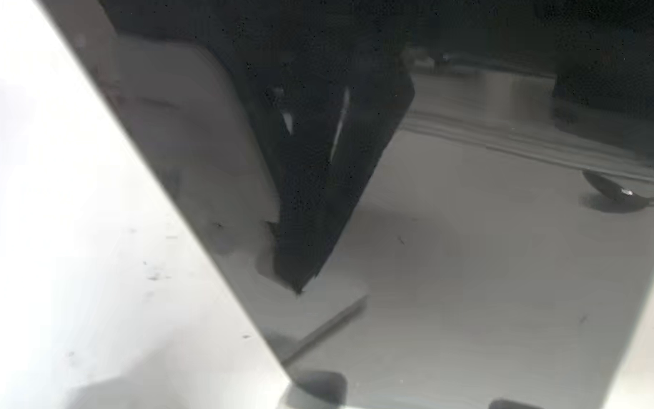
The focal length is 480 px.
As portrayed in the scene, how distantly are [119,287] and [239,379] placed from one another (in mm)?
62

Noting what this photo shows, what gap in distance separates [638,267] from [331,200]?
0.133 feet

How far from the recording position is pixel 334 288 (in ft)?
0.274

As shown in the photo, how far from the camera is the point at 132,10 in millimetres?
55

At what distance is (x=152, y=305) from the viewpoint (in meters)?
0.211

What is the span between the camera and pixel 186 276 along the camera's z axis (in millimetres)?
208

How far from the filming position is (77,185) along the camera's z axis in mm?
237

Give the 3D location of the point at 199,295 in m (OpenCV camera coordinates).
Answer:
(-0.045, 0.032, 0.204)

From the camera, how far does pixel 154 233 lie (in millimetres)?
218

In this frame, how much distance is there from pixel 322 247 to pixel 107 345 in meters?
0.164

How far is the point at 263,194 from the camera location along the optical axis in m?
0.071

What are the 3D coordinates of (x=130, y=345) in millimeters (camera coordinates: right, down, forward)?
(-69, 48, 210)

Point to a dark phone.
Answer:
(445, 124)

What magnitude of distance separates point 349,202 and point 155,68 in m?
0.026

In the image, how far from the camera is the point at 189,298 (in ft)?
0.674
